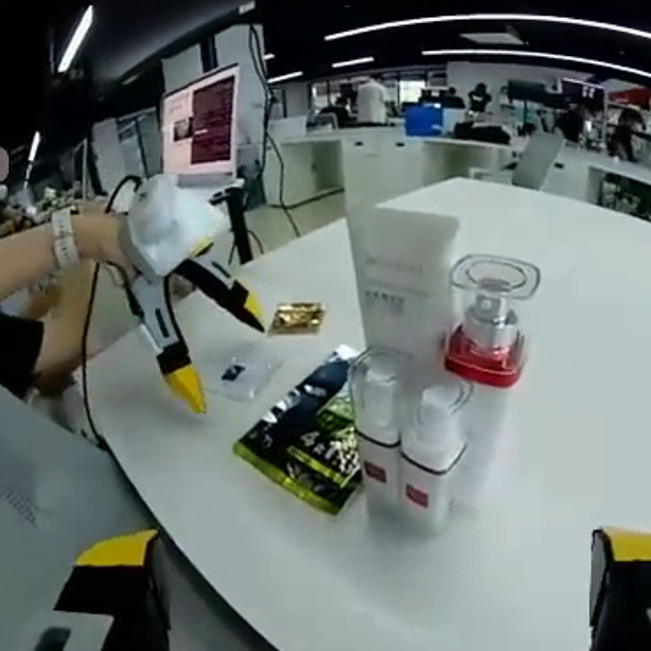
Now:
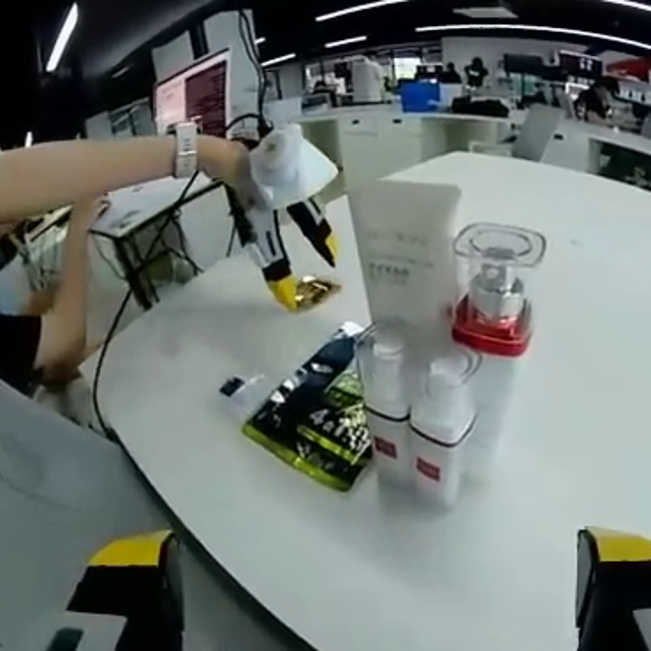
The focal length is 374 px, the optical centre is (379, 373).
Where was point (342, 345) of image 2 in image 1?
[336, 368]
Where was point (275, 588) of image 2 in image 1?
[260, 606]
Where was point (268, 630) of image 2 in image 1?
[252, 647]
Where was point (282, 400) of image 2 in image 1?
[274, 420]
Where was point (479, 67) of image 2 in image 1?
[482, 93]
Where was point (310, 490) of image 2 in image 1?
[299, 510]
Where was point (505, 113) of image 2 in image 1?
[507, 140]
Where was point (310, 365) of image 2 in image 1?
[303, 386]
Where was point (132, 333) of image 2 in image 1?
[128, 344]
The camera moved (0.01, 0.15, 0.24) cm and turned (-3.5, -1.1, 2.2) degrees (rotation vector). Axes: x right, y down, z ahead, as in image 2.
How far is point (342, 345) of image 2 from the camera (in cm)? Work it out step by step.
In image 1: (336, 368)
Lens distortion: small
Corrected for the turn = (336, 368) rotated by (3.5, 1.1, -2.2) degrees = (343, 347)
Shift in y = 347 − 345 = 2 px, too small to triangulate
Depth ≈ 36.4 cm
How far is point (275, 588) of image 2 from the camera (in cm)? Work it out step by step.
In image 1: (260, 606)
Lens distortion: too large to triangulate
Depth ≈ 20.1 cm
